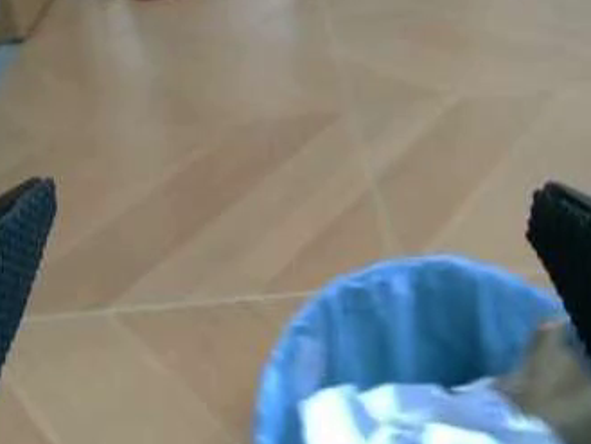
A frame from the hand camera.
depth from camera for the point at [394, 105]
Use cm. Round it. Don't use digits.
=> one hundred fourteen centimetres
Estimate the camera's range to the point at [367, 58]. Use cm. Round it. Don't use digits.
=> one hundred twenty-nine centimetres
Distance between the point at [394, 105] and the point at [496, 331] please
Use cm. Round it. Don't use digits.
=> seventy-four centimetres
